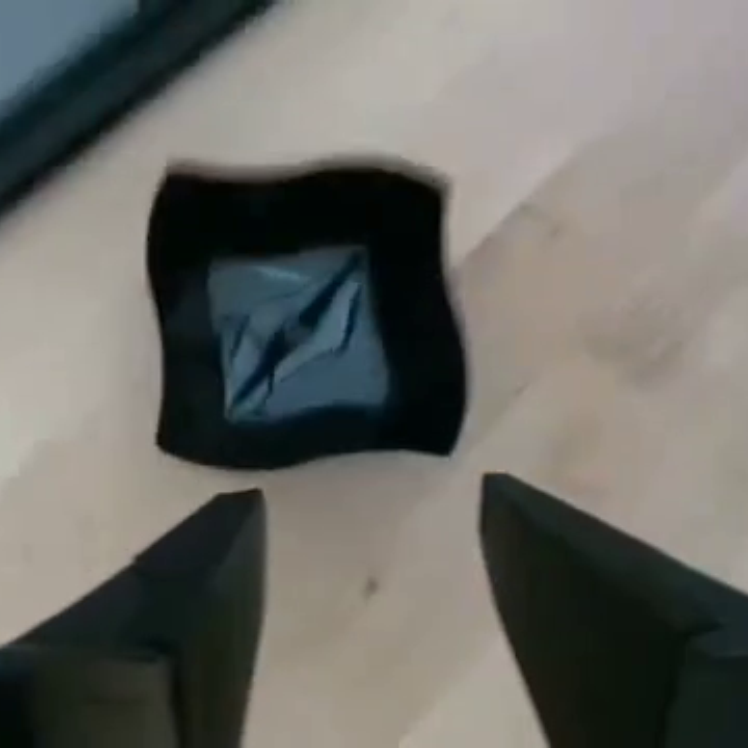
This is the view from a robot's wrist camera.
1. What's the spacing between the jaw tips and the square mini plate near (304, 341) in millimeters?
122
